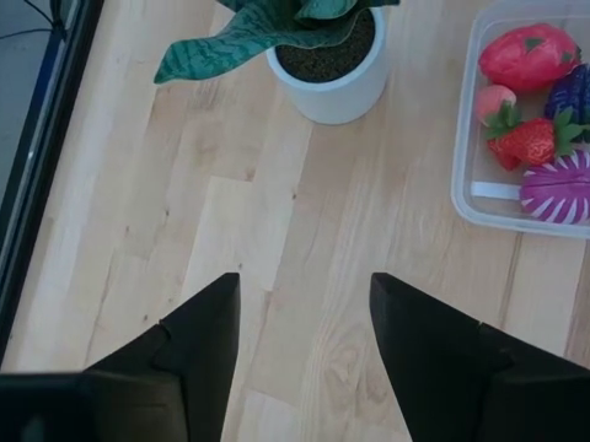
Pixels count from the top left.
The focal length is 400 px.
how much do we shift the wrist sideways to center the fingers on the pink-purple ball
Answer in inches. 7.7 in to the right
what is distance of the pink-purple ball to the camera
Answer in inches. 10.9 in
